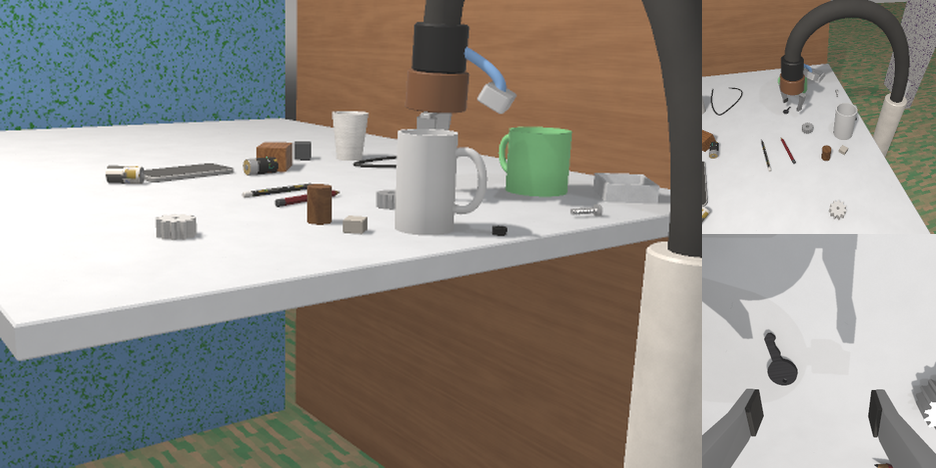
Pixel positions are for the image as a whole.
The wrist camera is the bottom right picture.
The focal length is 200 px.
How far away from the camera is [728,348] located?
0.152 m

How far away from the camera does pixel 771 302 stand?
5.23 inches

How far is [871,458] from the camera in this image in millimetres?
203

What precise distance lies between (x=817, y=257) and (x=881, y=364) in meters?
0.087

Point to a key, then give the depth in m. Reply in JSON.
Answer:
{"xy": [779, 364], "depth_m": 0.151}

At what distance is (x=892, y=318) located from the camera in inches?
5.16

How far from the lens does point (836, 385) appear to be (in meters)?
0.161

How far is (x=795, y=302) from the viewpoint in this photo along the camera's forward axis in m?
0.131

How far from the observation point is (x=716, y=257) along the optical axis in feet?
0.401

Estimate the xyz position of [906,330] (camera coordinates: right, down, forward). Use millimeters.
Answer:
(60, -15, 134)

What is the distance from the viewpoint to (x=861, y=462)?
207 millimetres

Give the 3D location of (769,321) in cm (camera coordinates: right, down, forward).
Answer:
(-3.4, -2.1, 13.9)

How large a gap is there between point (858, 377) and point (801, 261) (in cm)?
9.4

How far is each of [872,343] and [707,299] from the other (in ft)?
0.383

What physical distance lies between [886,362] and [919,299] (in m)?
0.050
